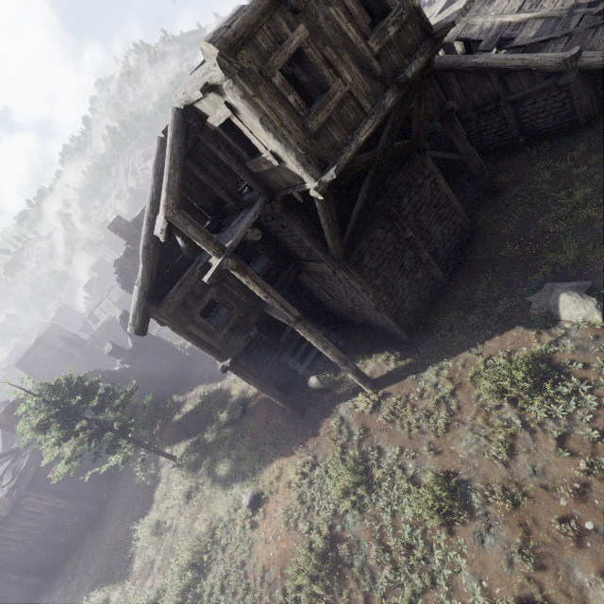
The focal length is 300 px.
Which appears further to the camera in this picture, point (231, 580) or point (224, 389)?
point (224, 389)

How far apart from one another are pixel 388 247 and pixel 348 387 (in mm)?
5605

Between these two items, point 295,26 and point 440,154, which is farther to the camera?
point 440,154

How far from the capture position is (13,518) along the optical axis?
59.0 feet

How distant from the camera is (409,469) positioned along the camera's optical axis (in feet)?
28.1

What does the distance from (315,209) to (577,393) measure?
7.82m

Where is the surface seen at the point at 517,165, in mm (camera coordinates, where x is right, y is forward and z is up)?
(9350, 13094, 5913)

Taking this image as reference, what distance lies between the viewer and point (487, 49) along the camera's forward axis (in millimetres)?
12602

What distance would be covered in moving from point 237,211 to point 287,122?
16.4 feet

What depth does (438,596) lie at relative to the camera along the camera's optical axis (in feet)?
21.2

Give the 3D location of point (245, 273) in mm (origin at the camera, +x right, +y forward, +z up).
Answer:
(-1519, 8172, 779)

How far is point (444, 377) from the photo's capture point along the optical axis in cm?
947

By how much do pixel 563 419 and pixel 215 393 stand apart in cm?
1767

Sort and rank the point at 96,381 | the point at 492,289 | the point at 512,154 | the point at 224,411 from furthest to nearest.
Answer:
the point at 224,411
the point at 96,381
the point at 512,154
the point at 492,289

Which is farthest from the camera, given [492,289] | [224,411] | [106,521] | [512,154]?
[106,521]

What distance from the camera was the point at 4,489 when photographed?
18.2m

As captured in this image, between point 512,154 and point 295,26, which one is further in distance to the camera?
point 512,154

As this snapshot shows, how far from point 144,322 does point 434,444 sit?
366 inches

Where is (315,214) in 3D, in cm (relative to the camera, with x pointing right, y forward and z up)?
(40, 888, 257)

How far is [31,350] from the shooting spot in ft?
116

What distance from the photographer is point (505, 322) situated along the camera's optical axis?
903cm

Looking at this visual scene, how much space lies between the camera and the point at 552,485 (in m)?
6.27

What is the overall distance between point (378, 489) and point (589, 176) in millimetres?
12348
